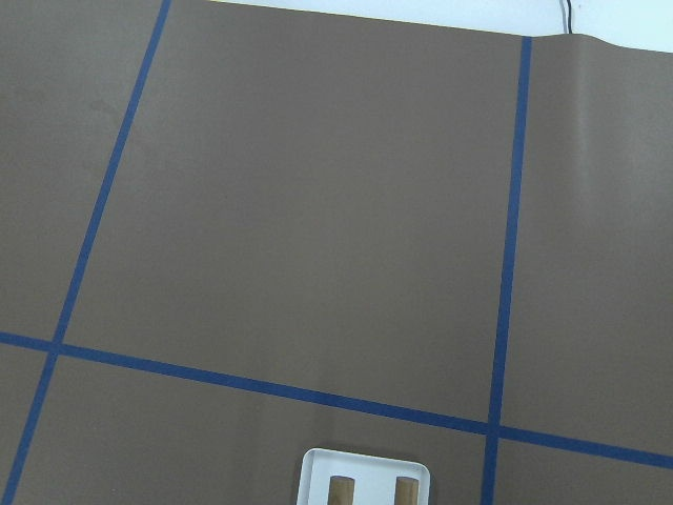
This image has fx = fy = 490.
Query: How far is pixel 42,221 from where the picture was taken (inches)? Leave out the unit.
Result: 19.2
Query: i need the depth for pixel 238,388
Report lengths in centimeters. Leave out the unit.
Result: 43.4
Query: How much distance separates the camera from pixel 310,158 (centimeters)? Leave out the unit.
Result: 48.9
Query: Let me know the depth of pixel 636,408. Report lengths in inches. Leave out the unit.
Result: 16.3
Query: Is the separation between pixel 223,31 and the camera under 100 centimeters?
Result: Yes
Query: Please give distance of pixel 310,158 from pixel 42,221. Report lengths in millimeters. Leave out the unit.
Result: 274
